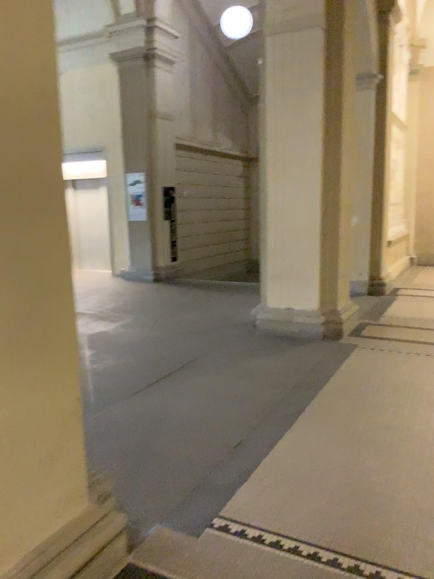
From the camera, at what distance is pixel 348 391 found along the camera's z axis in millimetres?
3611

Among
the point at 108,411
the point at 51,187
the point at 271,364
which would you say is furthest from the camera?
the point at 271,364

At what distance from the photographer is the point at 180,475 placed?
101 inches

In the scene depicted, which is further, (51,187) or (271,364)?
(271,364)

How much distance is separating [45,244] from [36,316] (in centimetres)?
24

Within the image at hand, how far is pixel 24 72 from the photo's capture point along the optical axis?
59.0 inches

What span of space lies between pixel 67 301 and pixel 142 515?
1150 millimetres

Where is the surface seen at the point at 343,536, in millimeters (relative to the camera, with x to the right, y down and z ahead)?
(529, 1043, 2045)

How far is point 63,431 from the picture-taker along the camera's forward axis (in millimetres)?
1730

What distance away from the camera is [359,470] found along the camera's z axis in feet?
8.30

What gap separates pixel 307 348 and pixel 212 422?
1888 mm

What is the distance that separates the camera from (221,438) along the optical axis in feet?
9.66

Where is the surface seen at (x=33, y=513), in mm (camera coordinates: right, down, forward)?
(-618, 758, 1634)

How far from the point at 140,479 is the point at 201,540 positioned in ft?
2.02

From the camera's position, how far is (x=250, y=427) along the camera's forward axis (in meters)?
3.08

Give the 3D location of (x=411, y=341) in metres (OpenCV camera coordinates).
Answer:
(1.93, 0.53, 4.84)

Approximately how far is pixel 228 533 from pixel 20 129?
1.76m

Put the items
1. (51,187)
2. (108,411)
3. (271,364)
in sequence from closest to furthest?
(51,187) < (108,411) < (271,364)

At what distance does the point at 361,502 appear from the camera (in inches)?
89.2

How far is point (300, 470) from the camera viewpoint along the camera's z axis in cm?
255

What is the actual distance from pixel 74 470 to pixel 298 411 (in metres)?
1.85
